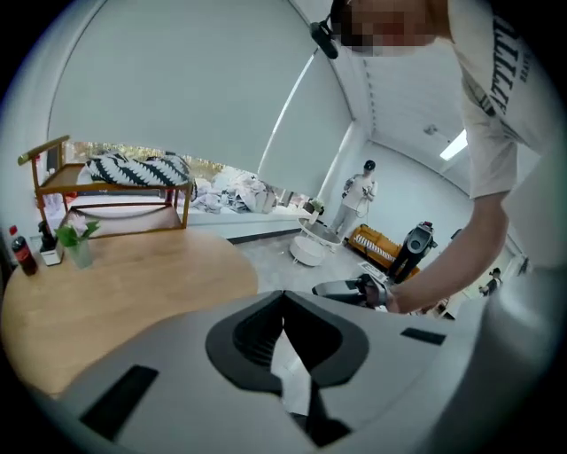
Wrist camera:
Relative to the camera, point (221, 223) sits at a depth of 1112 millimeters.
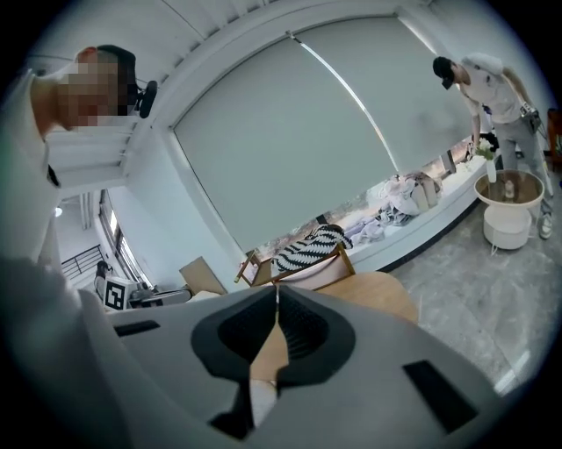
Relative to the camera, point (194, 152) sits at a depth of 1223 millimeters.
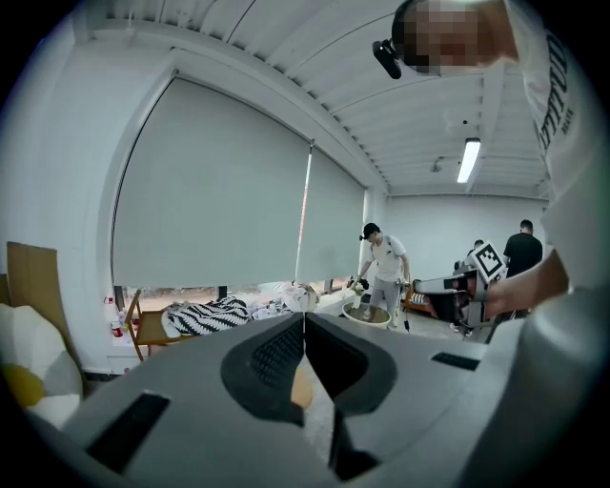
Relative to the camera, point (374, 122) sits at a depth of 1495 millimeters.
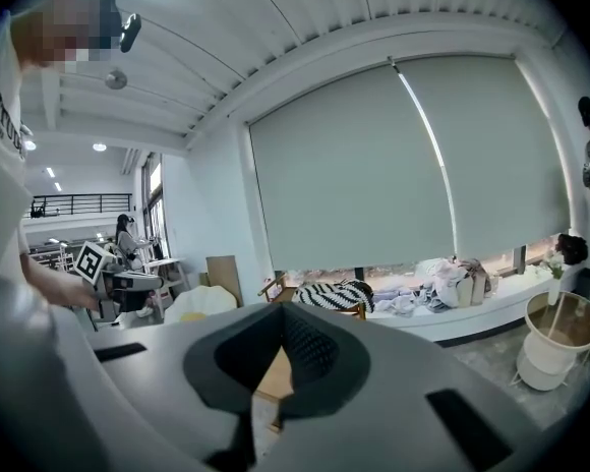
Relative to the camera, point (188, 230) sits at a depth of 2192 millimeters.
